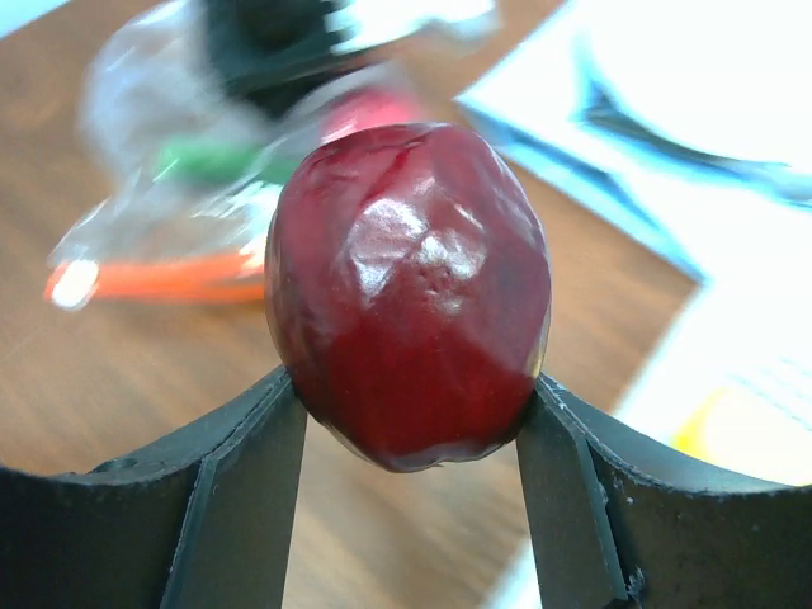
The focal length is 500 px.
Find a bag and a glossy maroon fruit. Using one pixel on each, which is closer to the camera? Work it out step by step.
Bag: pixel (190, 190), depth ≈ 35.3 cm
Glossy maroon fruit: pixel (409, 292), depth ≈ 10.3 cm
Compare the depths: 10.3 < 35.3
Closer: glossy maroon fruit
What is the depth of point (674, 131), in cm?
35.6
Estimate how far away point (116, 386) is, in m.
0.30
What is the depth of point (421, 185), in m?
0.11
